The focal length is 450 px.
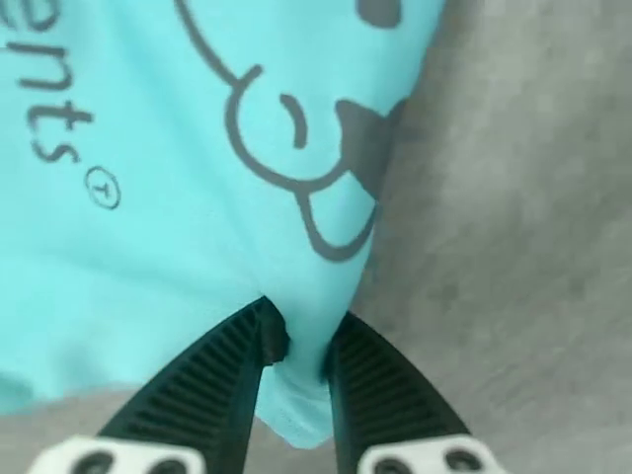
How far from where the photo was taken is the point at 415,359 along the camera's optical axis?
180 mm

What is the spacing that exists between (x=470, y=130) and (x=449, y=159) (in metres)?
0.011

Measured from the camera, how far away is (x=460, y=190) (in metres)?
0.152

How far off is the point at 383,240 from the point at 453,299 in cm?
3.8

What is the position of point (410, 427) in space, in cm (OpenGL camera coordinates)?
(1.8, -3.6, -8.3)

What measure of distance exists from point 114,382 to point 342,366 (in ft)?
0.340

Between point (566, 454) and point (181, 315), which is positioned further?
point (566, 454)

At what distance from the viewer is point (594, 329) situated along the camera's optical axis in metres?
0.179

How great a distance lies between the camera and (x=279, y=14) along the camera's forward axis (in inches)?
4.47

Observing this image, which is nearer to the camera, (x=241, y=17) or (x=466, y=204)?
(x=241, y=17)

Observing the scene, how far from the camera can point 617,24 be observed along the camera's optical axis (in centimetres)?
13.5

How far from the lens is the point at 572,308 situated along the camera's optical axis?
174 mm

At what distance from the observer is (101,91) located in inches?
4.99

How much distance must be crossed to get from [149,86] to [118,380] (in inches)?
4.16

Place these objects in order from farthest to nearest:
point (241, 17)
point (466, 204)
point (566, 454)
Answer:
point (566, 454), point (466, 204), point (241, 17)

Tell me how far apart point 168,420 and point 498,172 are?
0.124 metres

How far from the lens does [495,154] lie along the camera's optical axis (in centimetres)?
14.8

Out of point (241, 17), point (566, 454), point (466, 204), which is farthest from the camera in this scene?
point (566, 454)

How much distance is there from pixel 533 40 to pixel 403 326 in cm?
10.6

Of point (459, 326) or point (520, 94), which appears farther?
point (459, 326)

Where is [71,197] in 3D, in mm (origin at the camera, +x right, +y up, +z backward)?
(-76, 11, -142)

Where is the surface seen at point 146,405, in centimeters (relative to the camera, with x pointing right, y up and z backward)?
(-3.1, -3.3, -8.5)

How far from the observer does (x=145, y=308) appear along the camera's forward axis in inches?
6.18
